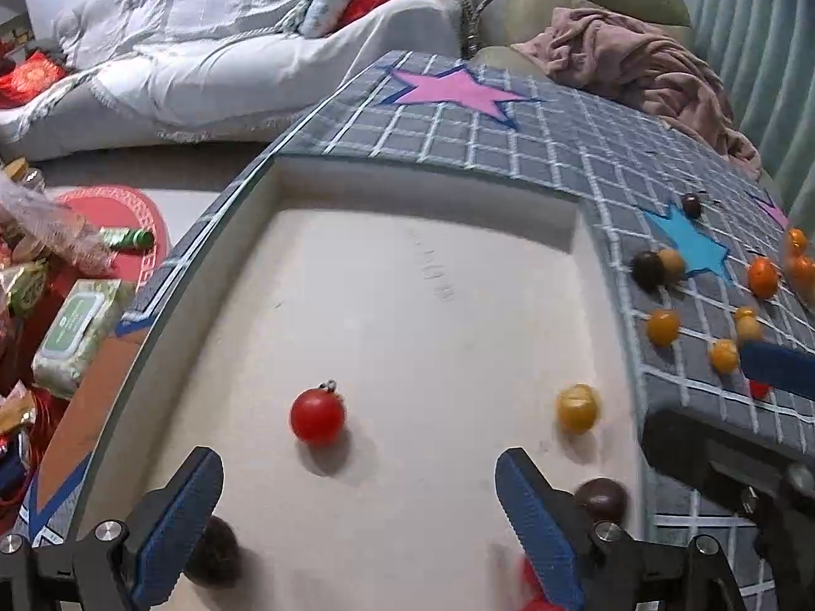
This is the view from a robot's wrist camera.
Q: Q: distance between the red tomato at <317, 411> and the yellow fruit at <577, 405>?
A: My estimate is 4.2 in.
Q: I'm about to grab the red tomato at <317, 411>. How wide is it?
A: I'd estimate 0.8 in.
